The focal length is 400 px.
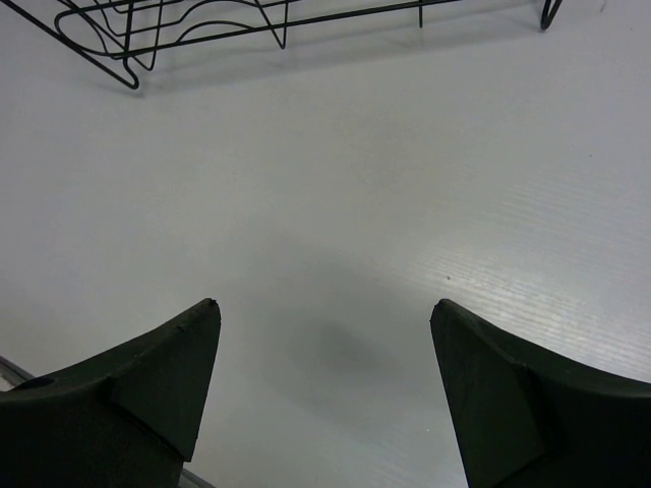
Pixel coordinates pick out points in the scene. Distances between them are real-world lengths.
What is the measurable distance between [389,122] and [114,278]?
30.6cm

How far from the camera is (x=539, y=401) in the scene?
0.075 metres

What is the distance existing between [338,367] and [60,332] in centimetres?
29.6

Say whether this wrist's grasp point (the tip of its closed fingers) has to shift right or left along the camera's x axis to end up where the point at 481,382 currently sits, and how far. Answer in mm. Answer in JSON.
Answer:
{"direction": "right", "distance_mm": 41}

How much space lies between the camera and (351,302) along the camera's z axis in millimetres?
332

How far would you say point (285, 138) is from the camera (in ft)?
1.209

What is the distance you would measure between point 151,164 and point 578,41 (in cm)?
39.8

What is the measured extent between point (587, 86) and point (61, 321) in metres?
0.528

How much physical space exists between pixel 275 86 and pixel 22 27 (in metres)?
0.355

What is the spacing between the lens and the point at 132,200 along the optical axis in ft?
1.327

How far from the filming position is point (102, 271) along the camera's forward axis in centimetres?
40.3

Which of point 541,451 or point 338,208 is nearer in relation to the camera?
point 541,451

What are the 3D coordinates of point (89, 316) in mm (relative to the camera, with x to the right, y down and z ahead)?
(-246, 68, 400)

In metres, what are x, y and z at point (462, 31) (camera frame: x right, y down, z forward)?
(0.110, -0.186, 0.338)

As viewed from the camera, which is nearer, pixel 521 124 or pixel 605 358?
pixel 605 358

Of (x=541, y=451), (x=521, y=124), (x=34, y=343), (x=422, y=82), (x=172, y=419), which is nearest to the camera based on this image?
(x=541, y=451)

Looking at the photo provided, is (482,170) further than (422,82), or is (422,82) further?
(422,82)

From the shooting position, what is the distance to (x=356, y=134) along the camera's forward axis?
1.152 ft

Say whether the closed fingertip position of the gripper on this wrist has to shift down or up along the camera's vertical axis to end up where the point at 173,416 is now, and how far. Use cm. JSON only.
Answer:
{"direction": "down", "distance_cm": 2.2}

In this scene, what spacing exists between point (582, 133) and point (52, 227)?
0.514 metres

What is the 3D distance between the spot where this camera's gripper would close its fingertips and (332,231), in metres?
0.199

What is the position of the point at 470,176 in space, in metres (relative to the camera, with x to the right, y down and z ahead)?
(0.111, -0.058, 0.321)

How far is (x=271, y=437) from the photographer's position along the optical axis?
0.335m

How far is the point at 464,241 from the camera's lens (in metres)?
0.315

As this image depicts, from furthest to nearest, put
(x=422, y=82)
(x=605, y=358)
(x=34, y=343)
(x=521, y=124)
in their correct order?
(x=34, y=343)
(x=422, y=82)
(x=521, y=124)
(x=605, y=358)

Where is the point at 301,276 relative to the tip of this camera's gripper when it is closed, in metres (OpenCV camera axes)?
(-0.024, 0.002, 0.198)

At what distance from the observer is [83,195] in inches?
16.63
